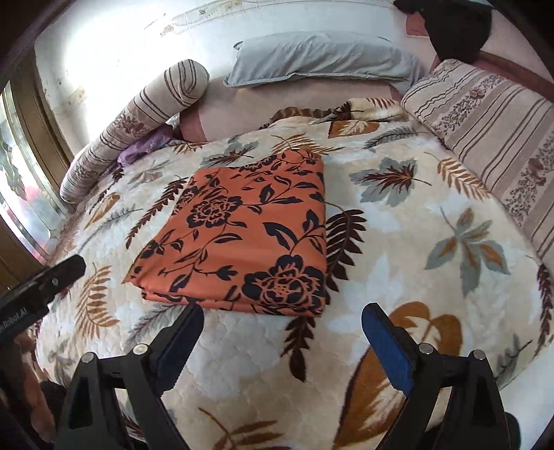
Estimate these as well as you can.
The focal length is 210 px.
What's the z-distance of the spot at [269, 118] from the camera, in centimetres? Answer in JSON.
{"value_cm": 56.6}

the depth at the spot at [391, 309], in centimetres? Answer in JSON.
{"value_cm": 19.3}

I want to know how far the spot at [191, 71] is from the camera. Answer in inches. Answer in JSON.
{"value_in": 16.6}

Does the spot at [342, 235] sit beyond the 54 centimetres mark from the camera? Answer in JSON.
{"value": false}

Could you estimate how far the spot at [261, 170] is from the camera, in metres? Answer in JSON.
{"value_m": 0.341}

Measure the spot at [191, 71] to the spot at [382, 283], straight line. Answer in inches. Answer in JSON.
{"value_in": 27.0}

